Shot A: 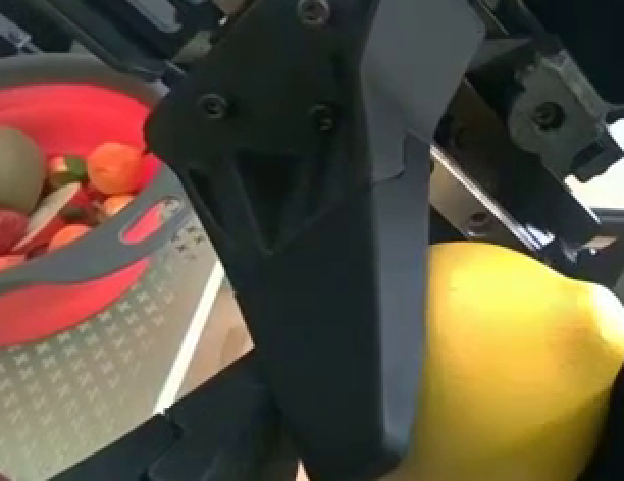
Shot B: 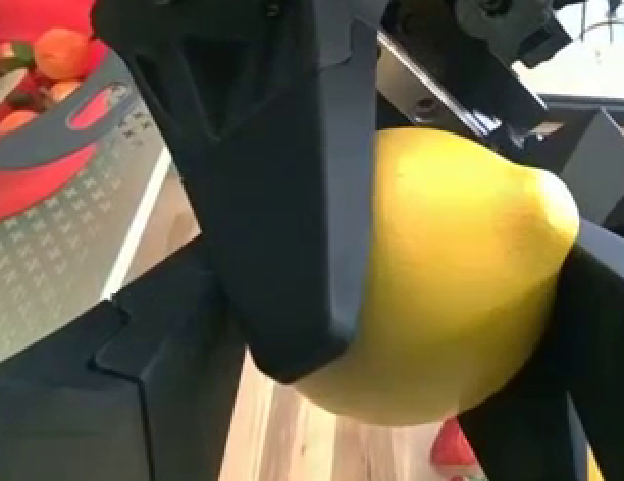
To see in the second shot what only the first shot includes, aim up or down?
up
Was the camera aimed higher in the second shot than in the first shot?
no
